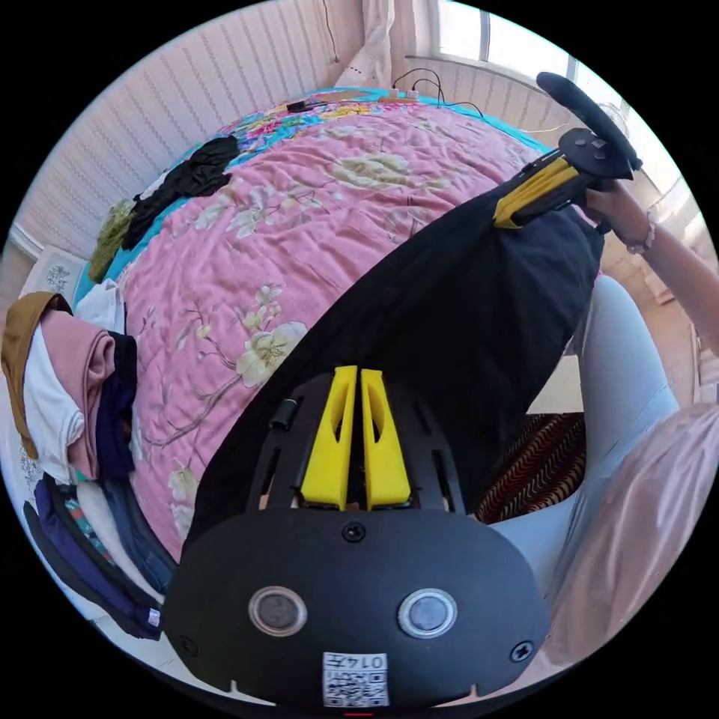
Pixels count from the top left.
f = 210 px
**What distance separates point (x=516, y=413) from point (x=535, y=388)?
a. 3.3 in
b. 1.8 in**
b

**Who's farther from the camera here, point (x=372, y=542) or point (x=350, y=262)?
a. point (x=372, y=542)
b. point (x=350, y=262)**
b

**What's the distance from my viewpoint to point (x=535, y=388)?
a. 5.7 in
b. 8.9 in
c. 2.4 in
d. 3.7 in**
b

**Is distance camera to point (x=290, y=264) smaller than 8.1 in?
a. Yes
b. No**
b

